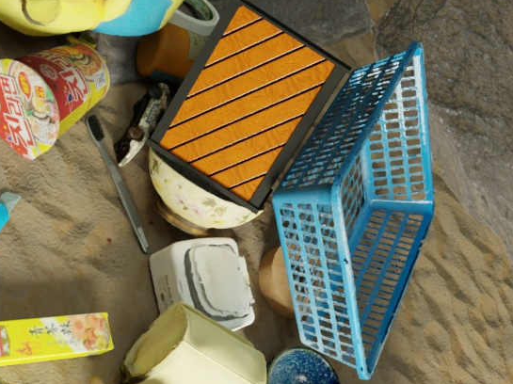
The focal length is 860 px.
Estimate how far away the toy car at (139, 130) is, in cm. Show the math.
Edges: (166, 84), (118, 165)
Physical span ≈ 10.7 cm
Span in pixels = √((166 - 118)² + (165 - 84)²) = 94 px
Distance from the camera = focal length × physical span / span in pixels = 860 × 10.7 / 94 = 97.9 cm
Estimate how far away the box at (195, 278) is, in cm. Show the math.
Edges: (151, 282), (250, 282)
Physical span ≈ 10.9 cm
Span in pixels = 250 - 151 = 99 px
Distance from the camera = focal length × physical span / span in pixels = 860 × 10.9 / 99 = 94.7 cm
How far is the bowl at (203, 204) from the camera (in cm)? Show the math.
Edges: (148, 151), (262, 212)
Physical span ≈ 14.5 cm
Span in pixels = √((262 - 148)² + (212 - 151)²) = 129 px
Distance from the camera = focal length × physical span / span in pixels = 860 × 14.5 / 129 = 96.7 cm
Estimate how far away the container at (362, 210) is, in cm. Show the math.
Edges: (416, 42), (303, 344)
Physical span ≈ 38.1 cm
Span in pixels = √((416 - 303)² + (344 - 42)²) = 322 px
Distance from the camera = focal length × physical span / span in pixels = 860 × 38.1 / 322 = 101.8 cm
